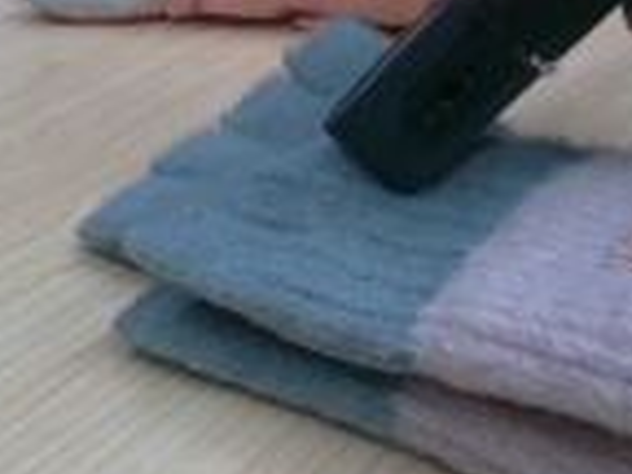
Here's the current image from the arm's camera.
How far does the point at x=98, y=2 lie from the point of view of this shot? Answer: 0.38 m.
At what distance from the camera does the point at x=103, y=423 appear? Answer: 0.19 m.
What's farther from the viewpoint: the point at x=81, y=291 or the point at x=493, y=397? Answer: The point at x=81, y=291.
how far away is the point at x=111, y=2 from the camera in this shot Answer: 0.38 m.
